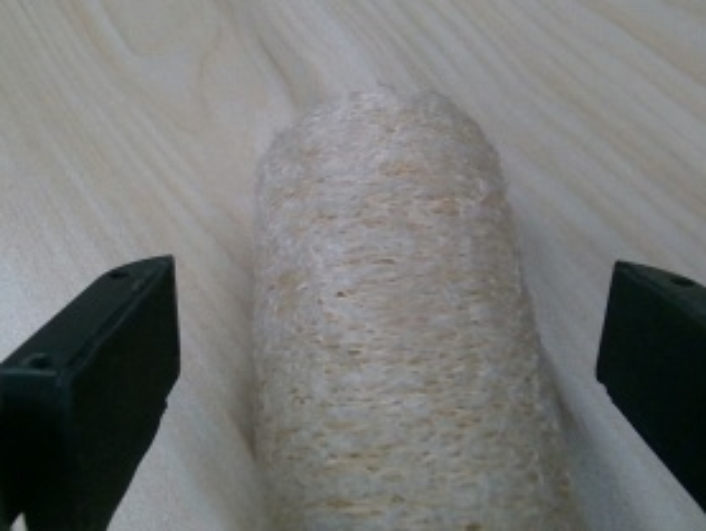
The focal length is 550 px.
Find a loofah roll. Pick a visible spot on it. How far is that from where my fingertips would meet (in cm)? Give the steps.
Where the fingertips would meet: pixel (377, 288), depth ≈ 11.2 cm
Loofah roll: pixel (412, 453), depth ≈ 6.8 cm
Ahead = object depth - fingertip depth = 6.8 - 11.2 = -4.4 cm
Right of the fingertips ≈ 0.1 cm
Down from the fingertips ≈ 1.7 cm
Distance = √(ahead² + right² + down²) = √((-4.4)² + 0.1² + 1.7²) = 4.7 cm
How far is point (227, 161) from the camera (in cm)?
14.0
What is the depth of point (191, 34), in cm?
15.4
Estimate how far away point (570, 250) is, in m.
0.129
